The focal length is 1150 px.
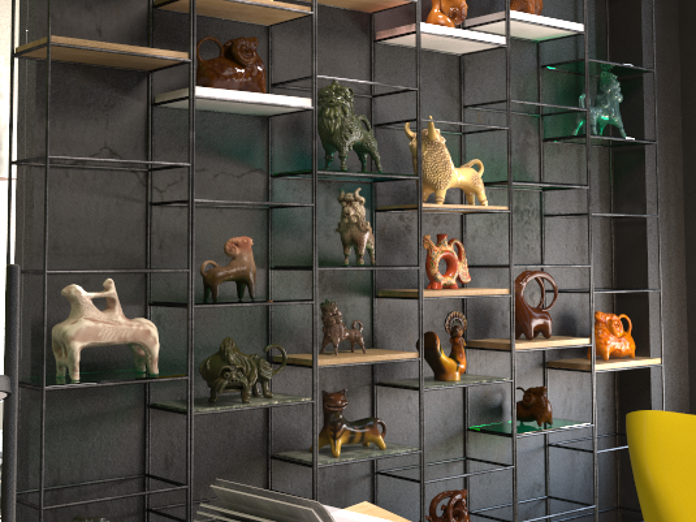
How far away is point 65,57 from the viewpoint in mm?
3622

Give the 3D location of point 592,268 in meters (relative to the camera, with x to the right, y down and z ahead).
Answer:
(1.05, 0.03, 4.94)

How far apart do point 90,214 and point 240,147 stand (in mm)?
634

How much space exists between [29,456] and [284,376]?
99 centimetres

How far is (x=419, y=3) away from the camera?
431 centimetres

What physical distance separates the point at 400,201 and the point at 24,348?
1630 mm

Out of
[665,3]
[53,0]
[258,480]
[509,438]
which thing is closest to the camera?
[53,0]

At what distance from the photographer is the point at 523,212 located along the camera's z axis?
5074 millimetres

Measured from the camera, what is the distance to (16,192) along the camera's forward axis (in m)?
3.66

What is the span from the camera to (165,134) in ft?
12.9

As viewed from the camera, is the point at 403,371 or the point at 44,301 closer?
the point at 44,301

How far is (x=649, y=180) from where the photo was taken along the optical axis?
536 centimetres

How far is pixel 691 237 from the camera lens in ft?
18.0

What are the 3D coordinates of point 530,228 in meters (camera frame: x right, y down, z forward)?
(0.81, -0.15, 5.10)

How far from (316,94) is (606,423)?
7.72 ft

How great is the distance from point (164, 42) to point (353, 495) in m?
1.84

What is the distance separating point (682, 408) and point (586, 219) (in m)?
1.01

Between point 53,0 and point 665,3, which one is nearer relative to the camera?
point 53,0

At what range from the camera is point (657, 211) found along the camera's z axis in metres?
5.26

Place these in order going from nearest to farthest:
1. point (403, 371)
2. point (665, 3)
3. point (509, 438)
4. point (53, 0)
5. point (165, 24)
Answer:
point (53, 0), point (165, 24), point (403, 371), point (509, 438), point (665, 3)

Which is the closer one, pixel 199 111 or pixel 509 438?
pixel 199 111

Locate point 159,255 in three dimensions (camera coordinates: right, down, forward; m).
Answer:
(-0.64, -0.02, 3.91)

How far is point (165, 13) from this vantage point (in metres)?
3.92
